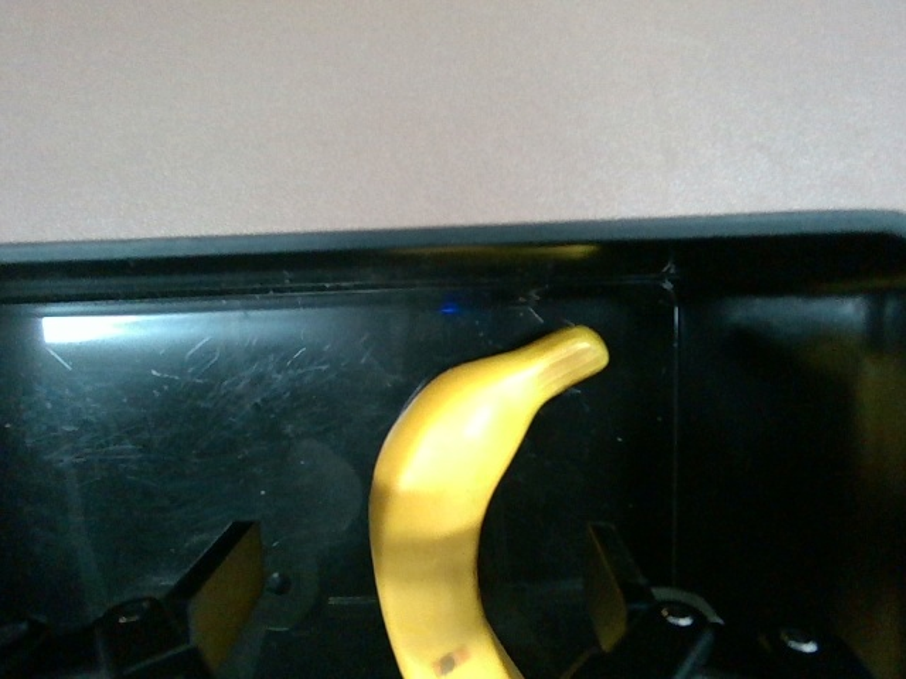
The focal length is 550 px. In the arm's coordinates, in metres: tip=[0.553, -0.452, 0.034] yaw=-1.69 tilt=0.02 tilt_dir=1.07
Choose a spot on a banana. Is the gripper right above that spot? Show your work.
Banana: pixel (448, 451)
Spot straight below the gripper: (423, 552)
Offset right in the image ≈ 0.007 m
Offset up in the image ≈ 0.030 m
Image right, in the arm's axes = (cos(yaw), sin(yaw)) = (cos(-1.69), sin(-1.69)) = (-0.119, -0.993)
Image up, in the arm's axes = (-sin(yaw), cos(yaw)) = (0.993, -0.119)
Move = offset right × image right + offset up × image up = 0.007 × (-0.119, -0.993) + 0.030 × (0.993, -0.119) = (0.029, -0.011) m
Target = tip + move = (0.553, -0.452) + (0.029, -0.011) = (0.582, -0.463) m
Length of the move = √(0.029² + (-0.011)²) = 0.031 m
Lined up (within 0.02 m)? 0.031 ≥ 0.02, so no
